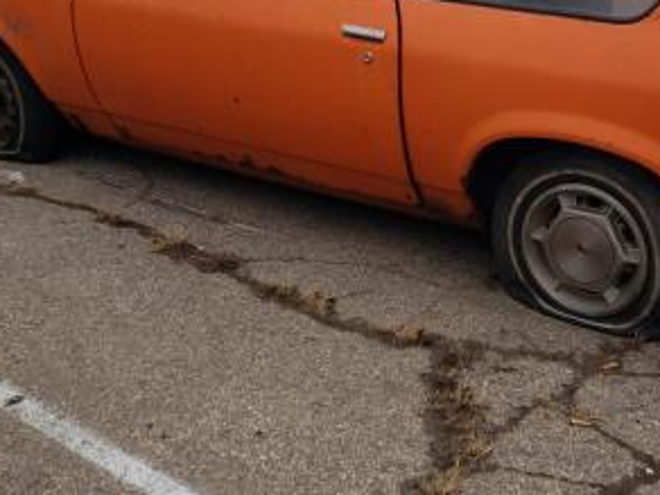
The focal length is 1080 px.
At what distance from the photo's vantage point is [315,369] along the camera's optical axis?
3.20 metres

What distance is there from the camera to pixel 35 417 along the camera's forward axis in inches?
117

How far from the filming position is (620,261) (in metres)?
3.26

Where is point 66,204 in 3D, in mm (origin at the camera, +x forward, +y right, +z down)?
(4542, -1070, -184)

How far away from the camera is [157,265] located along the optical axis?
3.94 metres

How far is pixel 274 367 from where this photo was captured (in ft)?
10.5

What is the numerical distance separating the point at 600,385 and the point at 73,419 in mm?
1440

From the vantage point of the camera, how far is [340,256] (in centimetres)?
400

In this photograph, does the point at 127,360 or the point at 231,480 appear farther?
the point at 127,360

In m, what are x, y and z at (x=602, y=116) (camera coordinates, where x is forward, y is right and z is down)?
(3.06, 0.79, -0.38)

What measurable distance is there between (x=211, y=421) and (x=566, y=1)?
1.59m

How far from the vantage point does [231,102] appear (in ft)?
13.0

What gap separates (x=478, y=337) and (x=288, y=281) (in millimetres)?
754

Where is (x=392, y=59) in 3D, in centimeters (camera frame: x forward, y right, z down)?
(344, 20, -61)

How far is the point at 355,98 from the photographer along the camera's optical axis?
11.7 feet

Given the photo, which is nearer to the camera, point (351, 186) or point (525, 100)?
point (525, 100)

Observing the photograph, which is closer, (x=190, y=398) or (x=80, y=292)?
(x=190, y=398)

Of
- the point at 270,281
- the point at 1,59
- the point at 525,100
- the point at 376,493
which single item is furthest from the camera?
the point at 1,59

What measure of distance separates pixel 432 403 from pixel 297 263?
1.09m

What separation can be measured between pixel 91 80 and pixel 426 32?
5.41ft

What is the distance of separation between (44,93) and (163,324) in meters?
1.69

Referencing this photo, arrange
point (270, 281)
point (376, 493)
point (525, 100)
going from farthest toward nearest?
point (270, 281) → point (525, 100) → point (376, 493)

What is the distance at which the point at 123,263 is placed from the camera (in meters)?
3.97
